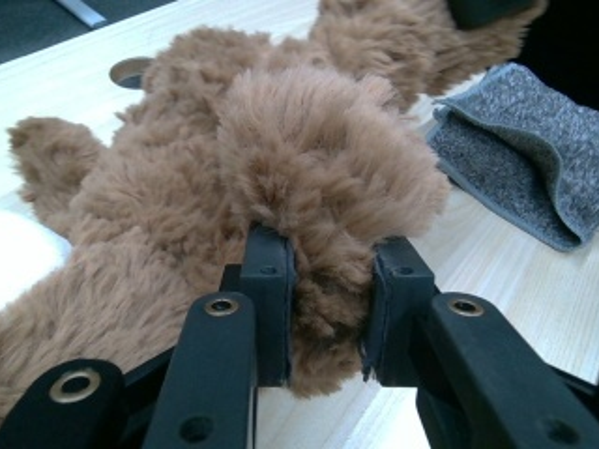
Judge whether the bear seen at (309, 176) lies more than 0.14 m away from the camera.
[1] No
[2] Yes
[1] No
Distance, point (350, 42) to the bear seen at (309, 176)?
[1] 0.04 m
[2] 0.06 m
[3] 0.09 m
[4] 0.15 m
[3] 0.09 m
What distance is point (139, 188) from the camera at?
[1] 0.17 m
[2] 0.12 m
[2] 0.12 m
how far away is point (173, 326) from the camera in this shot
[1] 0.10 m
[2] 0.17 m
[1] 0.10 m
